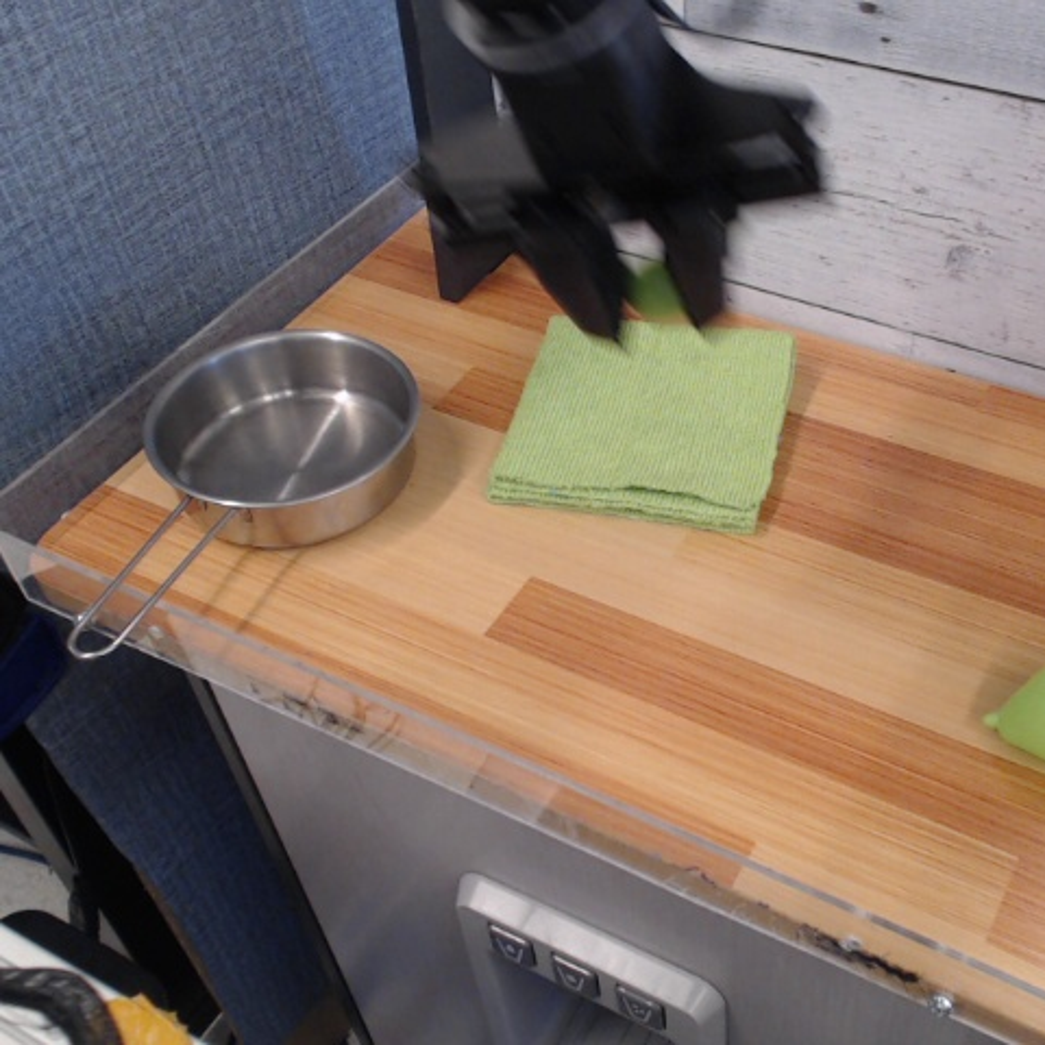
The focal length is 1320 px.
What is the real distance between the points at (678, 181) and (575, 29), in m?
0.059
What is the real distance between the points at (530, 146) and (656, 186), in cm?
3.8
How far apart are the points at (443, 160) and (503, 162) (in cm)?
1.6
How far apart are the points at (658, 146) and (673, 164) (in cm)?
0.6
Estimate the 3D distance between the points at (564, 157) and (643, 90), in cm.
2.4
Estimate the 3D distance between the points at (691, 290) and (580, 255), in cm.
3.1
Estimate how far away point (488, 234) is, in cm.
34.1
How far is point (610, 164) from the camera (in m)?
0.309
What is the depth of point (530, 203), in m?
0.330
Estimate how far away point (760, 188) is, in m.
0.325
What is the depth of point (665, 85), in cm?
32.0
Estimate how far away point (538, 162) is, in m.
0.309
